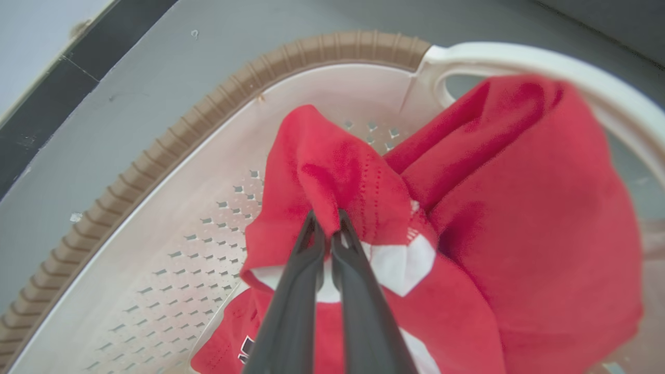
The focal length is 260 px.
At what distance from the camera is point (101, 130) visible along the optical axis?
11.64 inches

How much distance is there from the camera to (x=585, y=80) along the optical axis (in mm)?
69

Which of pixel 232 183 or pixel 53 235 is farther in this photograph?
pixel 53 235

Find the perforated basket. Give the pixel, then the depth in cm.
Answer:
(208,120), 10.4 cm

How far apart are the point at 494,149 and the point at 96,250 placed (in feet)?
0.51

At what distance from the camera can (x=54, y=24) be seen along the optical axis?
0.24 meters

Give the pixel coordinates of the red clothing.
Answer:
(519, 208)

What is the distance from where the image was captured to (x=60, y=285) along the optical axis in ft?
0.32

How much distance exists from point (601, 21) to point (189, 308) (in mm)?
408

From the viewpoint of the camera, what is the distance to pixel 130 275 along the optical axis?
0.401ft

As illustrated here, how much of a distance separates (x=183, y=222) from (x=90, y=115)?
29.7 cm

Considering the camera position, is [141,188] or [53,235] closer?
[141,188]

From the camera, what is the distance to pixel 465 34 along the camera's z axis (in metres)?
0.30

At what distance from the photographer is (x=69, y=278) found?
0.10 meters

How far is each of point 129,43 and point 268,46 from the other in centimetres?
17.9

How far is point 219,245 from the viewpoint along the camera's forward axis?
0.555ft

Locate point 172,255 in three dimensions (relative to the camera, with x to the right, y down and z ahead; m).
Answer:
(-0.088, 0.042, 0.139)

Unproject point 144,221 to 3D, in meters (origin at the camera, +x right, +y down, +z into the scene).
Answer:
(-0.083, 0.018, 0.112)

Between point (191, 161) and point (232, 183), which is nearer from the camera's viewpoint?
point (191, 161)
